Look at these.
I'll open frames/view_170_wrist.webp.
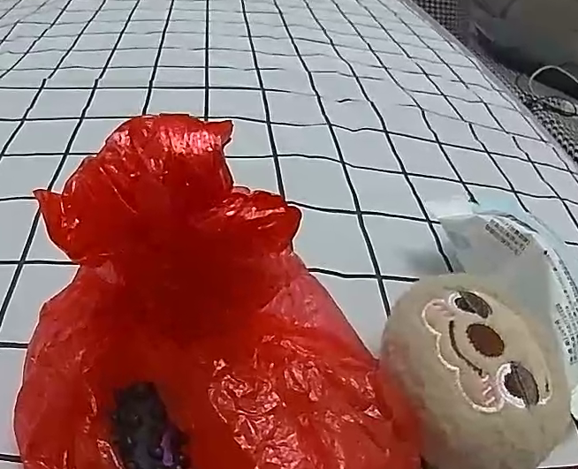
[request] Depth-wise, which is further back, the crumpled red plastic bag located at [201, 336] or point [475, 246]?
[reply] point [475, 246]
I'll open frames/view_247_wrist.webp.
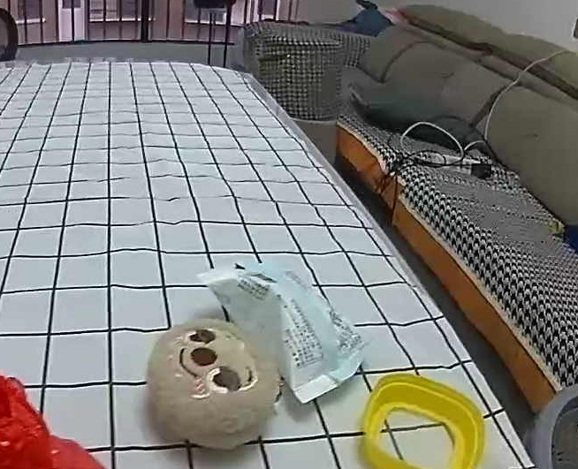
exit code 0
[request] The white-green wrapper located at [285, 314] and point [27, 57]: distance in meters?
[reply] 3.66 meters
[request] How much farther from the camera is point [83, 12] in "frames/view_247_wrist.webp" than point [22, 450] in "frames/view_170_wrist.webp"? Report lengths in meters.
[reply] 3.39 meters
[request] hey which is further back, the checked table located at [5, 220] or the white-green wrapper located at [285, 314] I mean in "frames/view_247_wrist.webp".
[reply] the checked table
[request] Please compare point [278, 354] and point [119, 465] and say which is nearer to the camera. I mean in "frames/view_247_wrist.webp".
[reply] point [119, 465]
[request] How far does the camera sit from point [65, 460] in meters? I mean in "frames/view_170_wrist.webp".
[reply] 0.12 meters
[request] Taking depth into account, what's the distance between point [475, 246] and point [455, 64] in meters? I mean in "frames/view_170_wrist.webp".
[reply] 0.36 meters
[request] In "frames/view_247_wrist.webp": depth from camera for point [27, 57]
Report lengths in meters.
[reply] 3.28 meters
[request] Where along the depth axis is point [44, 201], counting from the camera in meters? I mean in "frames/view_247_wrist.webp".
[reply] 0.46 meters
